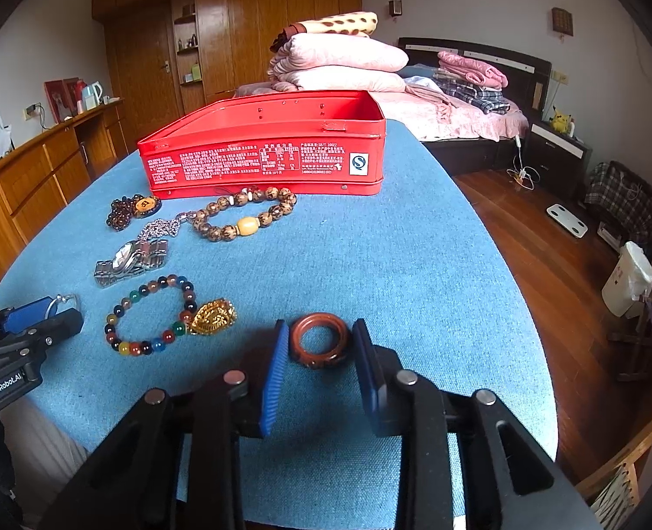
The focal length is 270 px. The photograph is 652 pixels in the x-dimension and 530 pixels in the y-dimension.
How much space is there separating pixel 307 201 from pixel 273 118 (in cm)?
25.7

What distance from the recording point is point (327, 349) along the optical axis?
122 mm

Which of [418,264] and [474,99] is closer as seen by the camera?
[418,264]

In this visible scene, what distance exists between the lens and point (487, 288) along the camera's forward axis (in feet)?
0.487

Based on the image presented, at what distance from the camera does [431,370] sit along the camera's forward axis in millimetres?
113

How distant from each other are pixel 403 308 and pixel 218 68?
3589mm

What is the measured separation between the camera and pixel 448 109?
44.18 inches

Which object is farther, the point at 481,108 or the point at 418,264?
the point at 481,108

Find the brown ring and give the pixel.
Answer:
(318, 340)

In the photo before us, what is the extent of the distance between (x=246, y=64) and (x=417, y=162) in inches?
135.68

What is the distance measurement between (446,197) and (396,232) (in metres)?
0.088

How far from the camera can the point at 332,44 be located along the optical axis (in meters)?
0.904

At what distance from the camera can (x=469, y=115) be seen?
3.913 ft

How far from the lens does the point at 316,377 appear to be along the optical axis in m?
0.113

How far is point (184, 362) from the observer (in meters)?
0.115

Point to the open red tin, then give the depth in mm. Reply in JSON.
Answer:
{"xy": [268, 153], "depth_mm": 207}

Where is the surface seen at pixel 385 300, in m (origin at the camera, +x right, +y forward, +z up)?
(0.033, 0.144, -0.020)

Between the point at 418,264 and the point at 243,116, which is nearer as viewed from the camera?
the point at 418,264

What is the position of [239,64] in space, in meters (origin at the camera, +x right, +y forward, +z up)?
(-1.054, 2.495, 2.488)
